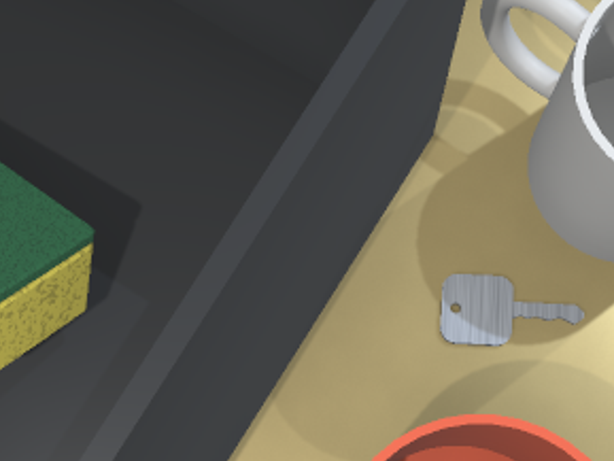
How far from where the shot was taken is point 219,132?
0.551 meters

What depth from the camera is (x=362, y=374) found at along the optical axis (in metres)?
0.531

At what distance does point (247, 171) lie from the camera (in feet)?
1.794

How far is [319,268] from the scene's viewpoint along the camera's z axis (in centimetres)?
45.8
